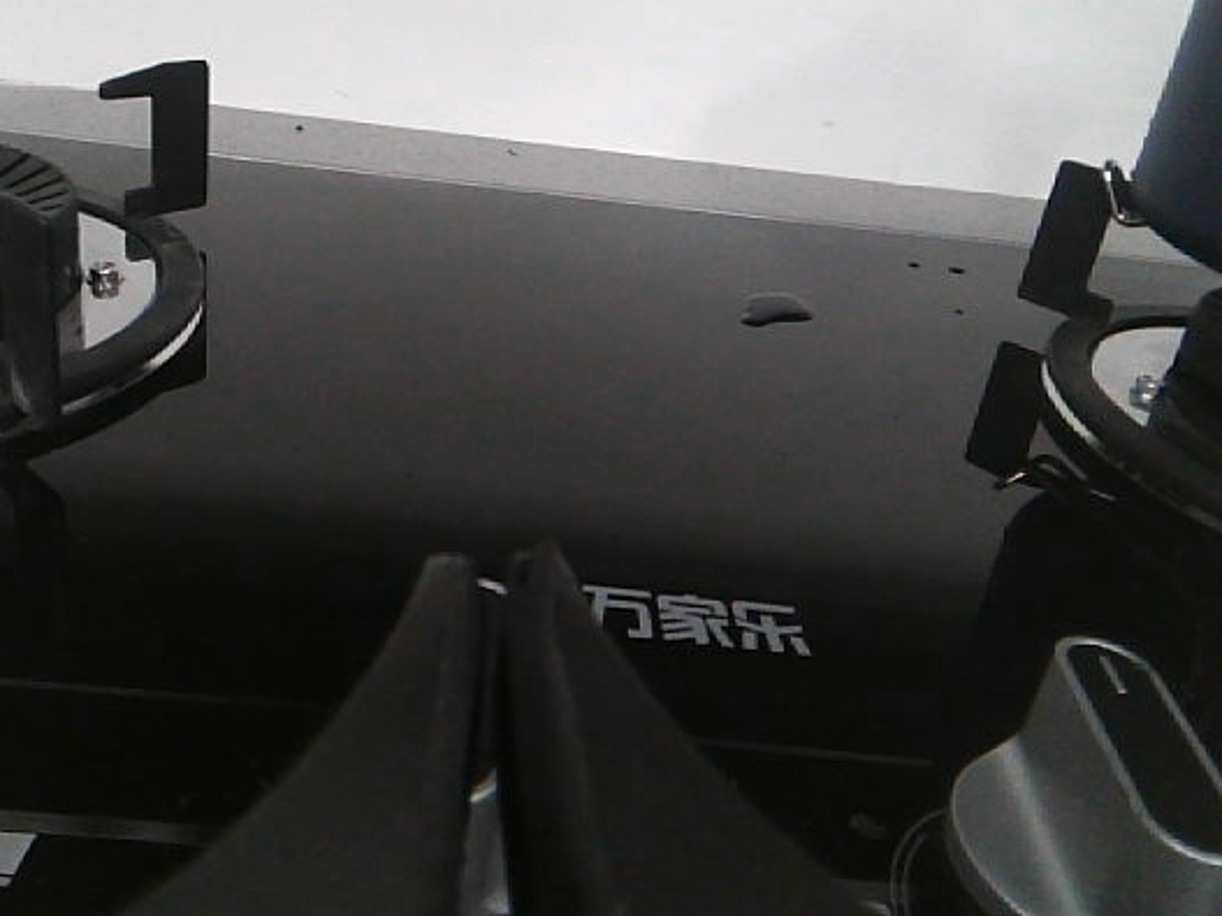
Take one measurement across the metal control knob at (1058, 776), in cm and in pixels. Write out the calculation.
True span ≈ 3.8 cm
Opposite edges: (958, 776), (1220, 776)
Span in pixels = 1220 - 958 = 262 px
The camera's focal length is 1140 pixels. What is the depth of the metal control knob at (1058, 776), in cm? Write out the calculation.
Distance from the camera = focal length · true span / span in pixels = 1140 · 3.8 / 262 = 16.5 cm
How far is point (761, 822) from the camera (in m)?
0.06
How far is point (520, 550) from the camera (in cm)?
26.0
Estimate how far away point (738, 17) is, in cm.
54.0
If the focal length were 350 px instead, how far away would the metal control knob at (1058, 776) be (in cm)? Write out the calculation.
Distance from the camera = focal length · true span / span in pixels = 350 · 3.8 / 262 = 5.1 cm
